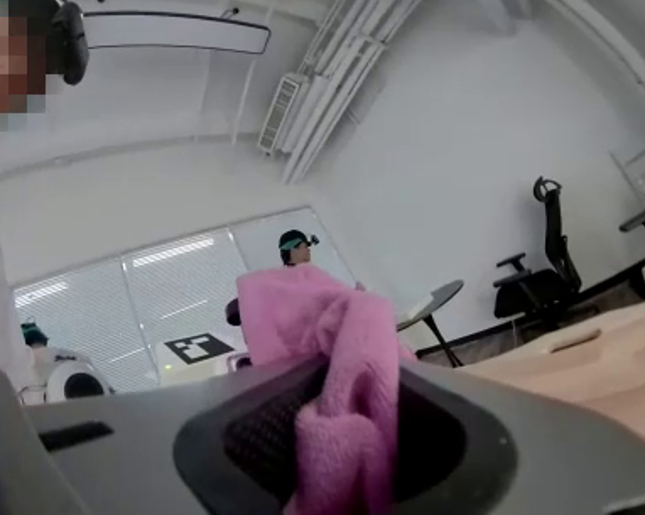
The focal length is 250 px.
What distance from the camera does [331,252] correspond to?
2.992 metres

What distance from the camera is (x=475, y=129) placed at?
1.605m

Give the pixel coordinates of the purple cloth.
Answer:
(330, 446)

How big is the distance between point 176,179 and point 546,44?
343.1 centimetres

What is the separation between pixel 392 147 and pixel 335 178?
0.907 m

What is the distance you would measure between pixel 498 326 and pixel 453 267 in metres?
0.669

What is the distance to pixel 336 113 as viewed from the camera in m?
2.316

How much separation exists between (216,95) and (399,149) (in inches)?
75.21

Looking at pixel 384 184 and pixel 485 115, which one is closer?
pixel 485 115

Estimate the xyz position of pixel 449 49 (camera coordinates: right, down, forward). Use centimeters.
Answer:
(99.2, -165.7, 150.0)

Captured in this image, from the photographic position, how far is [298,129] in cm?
243.2

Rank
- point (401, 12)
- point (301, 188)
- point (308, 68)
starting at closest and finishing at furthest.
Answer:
point (401, 12), point (308, 68), point (301, 188)

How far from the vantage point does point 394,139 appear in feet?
7.229

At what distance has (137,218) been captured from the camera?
2175mm

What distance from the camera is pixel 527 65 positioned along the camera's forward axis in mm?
1127

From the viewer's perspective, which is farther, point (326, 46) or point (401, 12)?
point (326, 46)

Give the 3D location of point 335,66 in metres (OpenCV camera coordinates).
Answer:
(0.077, -1.662, 1.880)

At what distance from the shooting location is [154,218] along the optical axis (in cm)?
225.0
